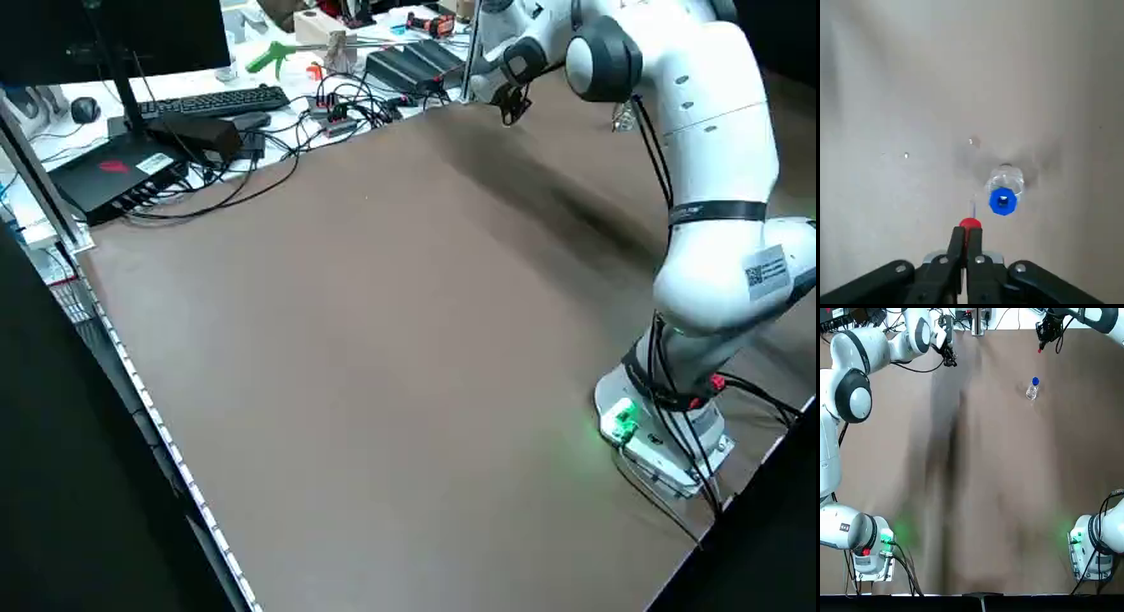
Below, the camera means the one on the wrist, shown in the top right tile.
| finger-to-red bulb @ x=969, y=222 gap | 1.1 cm. |
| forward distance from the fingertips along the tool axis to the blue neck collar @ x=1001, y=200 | 16.3 cm. |
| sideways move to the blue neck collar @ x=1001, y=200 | 3.3 cm right. |
